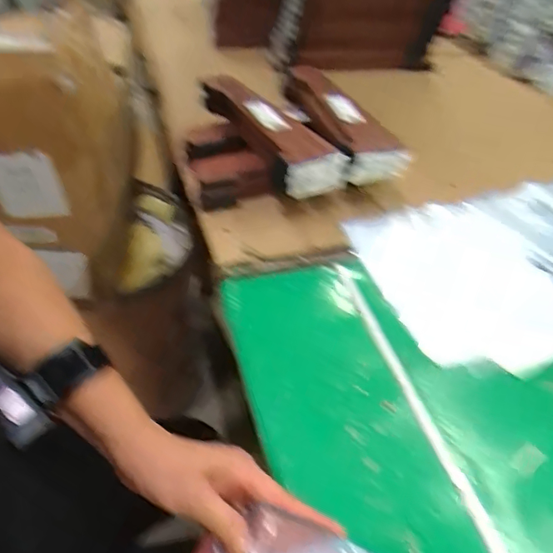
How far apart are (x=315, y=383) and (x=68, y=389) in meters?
0.23

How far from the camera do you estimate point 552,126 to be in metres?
1.02

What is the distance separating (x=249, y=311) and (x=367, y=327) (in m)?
0.13

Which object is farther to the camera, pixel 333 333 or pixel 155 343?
pixel 155 343

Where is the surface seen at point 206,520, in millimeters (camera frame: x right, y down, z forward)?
(-51, 179, 354)

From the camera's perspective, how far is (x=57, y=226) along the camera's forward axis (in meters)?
0.64

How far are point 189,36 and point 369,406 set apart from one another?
103.2 cm

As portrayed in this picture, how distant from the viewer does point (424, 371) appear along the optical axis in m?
0.51

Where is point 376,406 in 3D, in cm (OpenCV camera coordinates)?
(9.7, 12.6, 46.9)

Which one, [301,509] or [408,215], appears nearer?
[301,509]

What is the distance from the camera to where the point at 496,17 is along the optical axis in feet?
3.48

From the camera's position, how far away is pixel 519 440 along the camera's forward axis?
0.45 metres

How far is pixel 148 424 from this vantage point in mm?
381

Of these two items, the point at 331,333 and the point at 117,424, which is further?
the point at 331,333

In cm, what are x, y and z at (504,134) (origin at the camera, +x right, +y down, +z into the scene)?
(56.8, -35.4, 120.7)

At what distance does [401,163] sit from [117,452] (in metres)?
0.50

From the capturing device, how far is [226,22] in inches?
43.51

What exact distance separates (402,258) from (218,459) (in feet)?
1.32

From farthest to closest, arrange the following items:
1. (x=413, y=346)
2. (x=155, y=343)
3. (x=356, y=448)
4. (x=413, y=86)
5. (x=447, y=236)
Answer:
1. (x=413, y=86)
2. (x=155, y=343)
3. (x=447, y=236)
4. (x=413, y=346)
5. (x=356, y=448)

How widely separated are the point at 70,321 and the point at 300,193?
351 mm

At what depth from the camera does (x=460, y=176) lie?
1418 millimetres

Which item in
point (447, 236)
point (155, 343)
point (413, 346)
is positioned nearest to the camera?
point (413, 346)

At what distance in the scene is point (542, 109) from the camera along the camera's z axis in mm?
1038
